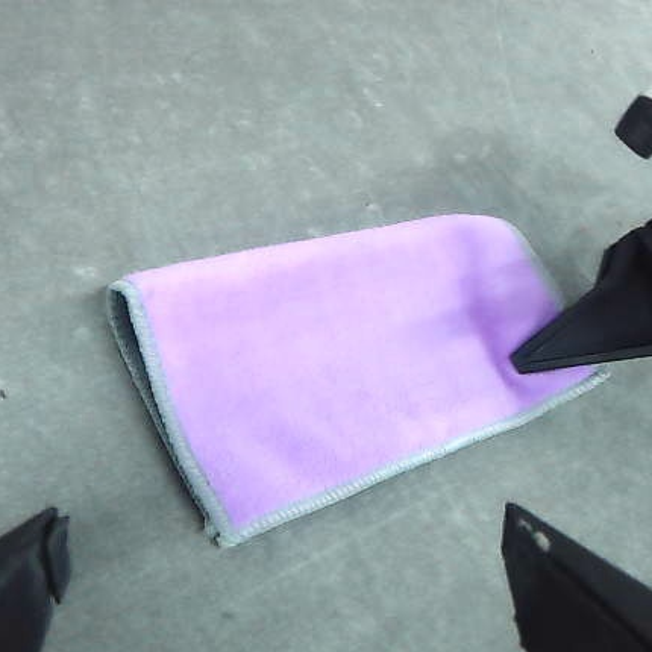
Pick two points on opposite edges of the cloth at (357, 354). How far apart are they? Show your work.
Actual size ≈ 12.3 cm
Edges: (309, 240), (405, 468)
Size in the image = √((405 − 309)² + (468 − 240)²) = 247 px
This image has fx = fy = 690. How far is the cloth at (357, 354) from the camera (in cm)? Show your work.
Depth = focal length × actual size / size in the image = 690 × 12.3 / 247 = 34.4 cm
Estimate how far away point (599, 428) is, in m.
0.376
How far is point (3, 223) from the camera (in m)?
0.310
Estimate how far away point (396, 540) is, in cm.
30.1
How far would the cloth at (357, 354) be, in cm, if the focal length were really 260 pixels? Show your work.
Depth = focal length × actual size / size in the image = 260 × 12.3 / 247 = 12.9 cm
